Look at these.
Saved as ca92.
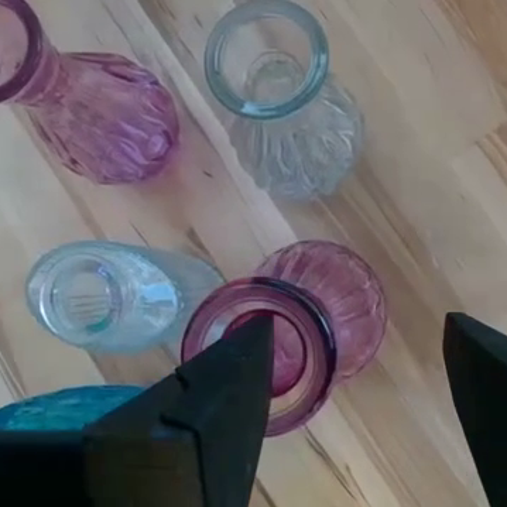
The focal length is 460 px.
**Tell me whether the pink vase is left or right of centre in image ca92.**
left

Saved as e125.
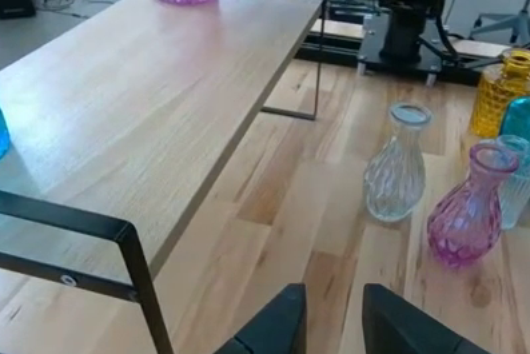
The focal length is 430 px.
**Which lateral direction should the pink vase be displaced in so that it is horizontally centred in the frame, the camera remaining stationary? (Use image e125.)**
left

